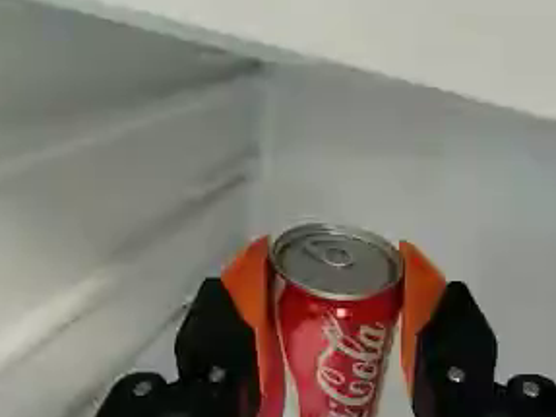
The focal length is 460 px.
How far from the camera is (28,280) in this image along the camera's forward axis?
20.9 centimetres

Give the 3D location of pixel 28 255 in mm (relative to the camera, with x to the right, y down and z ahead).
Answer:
(-100, 18, 204)

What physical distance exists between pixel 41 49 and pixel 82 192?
2.61 inches

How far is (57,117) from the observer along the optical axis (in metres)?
0.193

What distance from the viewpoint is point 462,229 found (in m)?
0.326

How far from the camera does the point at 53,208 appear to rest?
0.207 meters

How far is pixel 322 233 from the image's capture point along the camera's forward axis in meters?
0.198

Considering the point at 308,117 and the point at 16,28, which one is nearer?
the point at 16,28

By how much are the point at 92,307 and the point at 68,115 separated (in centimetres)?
10.4

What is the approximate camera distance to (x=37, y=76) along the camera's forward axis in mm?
179

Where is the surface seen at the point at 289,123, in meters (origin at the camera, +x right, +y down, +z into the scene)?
(0.010, -0.065, 0.352)

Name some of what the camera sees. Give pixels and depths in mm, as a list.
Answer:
- red can [338,377]: 184 mm

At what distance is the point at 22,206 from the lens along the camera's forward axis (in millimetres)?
193

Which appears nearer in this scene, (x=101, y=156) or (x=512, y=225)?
(x=101, y=156)

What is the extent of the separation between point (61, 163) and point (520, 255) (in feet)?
0.949

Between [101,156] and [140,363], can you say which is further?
[140,363]

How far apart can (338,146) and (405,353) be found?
209 millimetres

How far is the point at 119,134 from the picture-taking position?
0.743 feet
